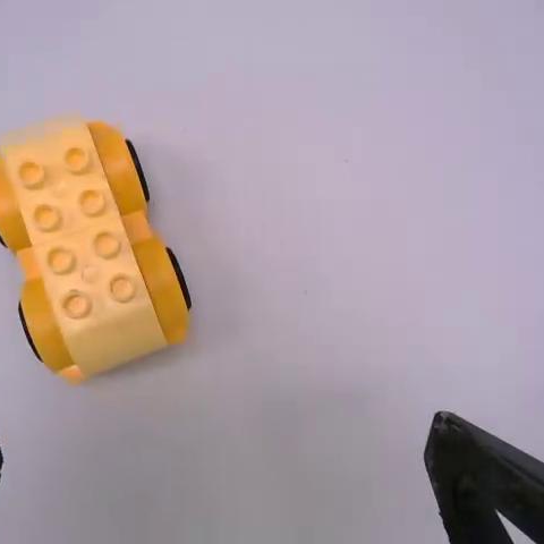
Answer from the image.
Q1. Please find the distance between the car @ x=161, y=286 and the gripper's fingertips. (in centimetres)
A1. It's 7.4 centimetres.

